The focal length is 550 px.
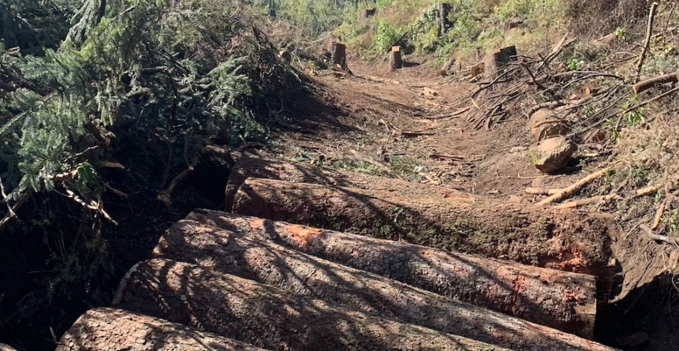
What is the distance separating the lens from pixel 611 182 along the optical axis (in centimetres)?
448

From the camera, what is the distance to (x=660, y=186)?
3971mm

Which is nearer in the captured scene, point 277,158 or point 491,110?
point 277,158

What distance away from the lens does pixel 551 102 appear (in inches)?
257

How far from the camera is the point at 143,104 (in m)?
5.50

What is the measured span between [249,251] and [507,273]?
154cm

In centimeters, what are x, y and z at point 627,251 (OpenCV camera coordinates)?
(208, 55, 400)

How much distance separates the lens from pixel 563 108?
20.1 ft

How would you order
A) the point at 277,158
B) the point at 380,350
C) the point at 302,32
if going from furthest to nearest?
1. the point at 302,32
2. the point at 277,158
3. the point at 380,350

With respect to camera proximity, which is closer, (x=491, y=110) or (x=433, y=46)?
(x=491, y=110)

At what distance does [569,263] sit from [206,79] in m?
4.47

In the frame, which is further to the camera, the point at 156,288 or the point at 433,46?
the point at 433,46

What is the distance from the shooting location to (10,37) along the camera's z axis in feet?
17.8

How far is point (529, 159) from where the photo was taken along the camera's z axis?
234 inches

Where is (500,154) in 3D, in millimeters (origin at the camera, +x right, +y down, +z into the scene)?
(1917, -246, 6590)

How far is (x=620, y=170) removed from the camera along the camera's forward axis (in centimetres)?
445

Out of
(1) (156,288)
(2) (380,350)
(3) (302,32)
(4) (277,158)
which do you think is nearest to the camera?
(2) (380,350)

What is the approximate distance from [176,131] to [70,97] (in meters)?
1.66

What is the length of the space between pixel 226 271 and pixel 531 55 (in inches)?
301

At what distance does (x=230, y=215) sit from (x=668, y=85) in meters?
3.72

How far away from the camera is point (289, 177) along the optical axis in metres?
4.58

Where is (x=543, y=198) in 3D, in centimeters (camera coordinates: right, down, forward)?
(185, 21, 500)

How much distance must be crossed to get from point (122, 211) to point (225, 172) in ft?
3.16
